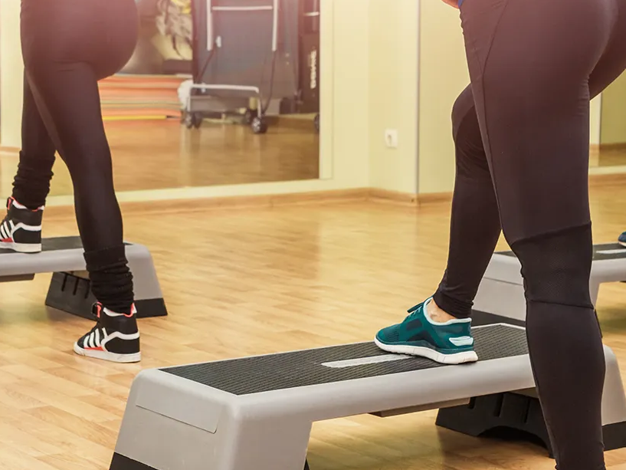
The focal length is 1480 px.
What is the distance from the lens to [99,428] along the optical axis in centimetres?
305

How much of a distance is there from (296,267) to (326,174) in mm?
2229

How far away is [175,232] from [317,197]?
4.29ft

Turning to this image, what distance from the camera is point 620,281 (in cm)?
394

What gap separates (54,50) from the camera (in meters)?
3.44

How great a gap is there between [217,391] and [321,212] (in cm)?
449

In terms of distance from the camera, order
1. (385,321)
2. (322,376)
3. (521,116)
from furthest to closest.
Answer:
1. (385,321)
2. (322,376)
3. (521,116)

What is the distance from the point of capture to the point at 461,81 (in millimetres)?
7251

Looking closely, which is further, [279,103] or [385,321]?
[279,103]

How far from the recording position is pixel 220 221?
661 cm

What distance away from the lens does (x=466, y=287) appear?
2693 mm

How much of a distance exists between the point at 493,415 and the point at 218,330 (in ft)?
4.13

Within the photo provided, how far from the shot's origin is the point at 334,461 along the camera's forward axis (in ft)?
9.31

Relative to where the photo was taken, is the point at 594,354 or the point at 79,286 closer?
the point at 594,354

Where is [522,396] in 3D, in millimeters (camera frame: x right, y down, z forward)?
(409, 316, 2953)

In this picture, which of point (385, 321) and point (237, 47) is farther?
point (237, 47)

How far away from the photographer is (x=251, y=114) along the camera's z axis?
7159mm

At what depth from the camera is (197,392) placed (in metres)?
2.53

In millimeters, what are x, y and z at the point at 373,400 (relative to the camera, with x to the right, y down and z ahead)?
(103, 285, 2570)

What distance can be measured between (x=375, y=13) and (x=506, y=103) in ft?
17.3

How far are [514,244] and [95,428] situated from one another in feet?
3.96

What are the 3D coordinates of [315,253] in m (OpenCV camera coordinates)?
(0.01, 0.07, 5.64)

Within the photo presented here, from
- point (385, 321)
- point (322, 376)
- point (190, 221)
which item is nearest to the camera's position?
point (322, 376)
